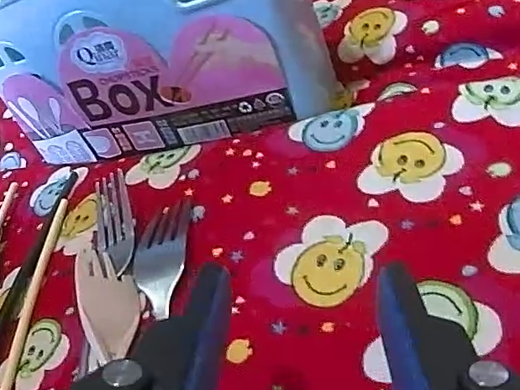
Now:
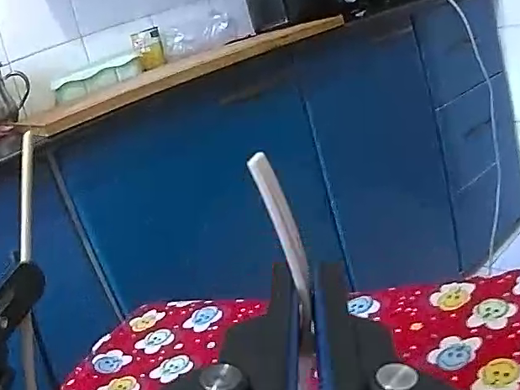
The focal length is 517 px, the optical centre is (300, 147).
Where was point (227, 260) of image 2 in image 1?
out of view
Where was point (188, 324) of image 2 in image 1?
out of view
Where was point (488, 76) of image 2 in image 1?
out of view
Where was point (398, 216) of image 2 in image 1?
out of view
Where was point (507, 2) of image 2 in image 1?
out of view
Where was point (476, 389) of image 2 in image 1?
out of view
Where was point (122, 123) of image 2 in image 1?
out of view
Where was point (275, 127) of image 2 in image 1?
out of view
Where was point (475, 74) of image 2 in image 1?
out of view
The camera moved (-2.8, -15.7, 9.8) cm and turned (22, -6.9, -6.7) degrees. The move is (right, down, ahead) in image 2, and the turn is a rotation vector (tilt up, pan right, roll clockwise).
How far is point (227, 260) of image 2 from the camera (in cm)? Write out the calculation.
Same point in image 1: out of view, so can't triangulate
Depth by eye ≈ 87.6 cm
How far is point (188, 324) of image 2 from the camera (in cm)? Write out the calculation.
Same point in image 1: out of view, so can't triangulate
Depth by eye ≈ 48.9 cm
